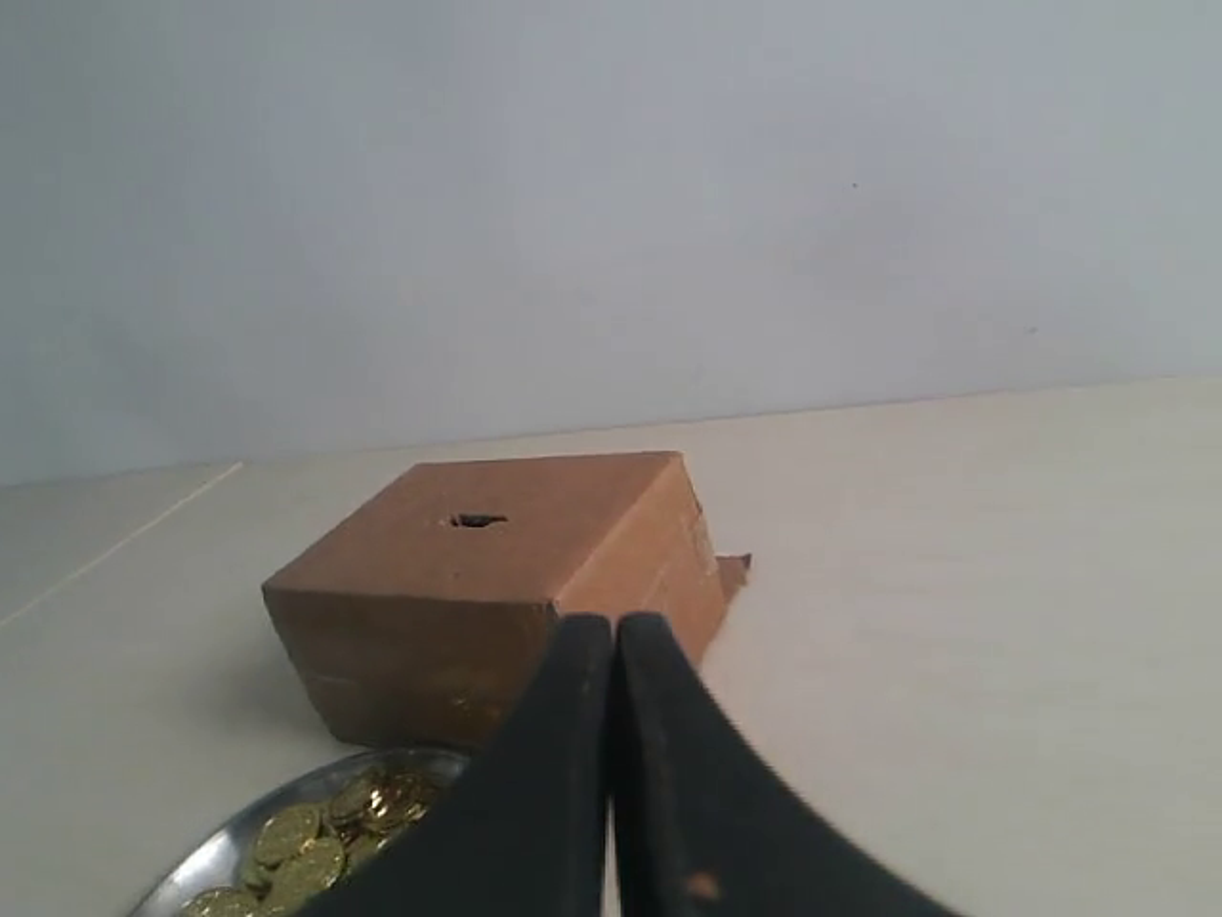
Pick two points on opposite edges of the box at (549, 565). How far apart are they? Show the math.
Physical size ≈ 23.8 cm
Edges: (295, 665), (699, 507)
Size in pixels = √((699 − 295)² + (665 − 507)²) = 434 px
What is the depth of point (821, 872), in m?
0.066
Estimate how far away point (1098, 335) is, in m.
0.634
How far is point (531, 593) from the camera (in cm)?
41.0
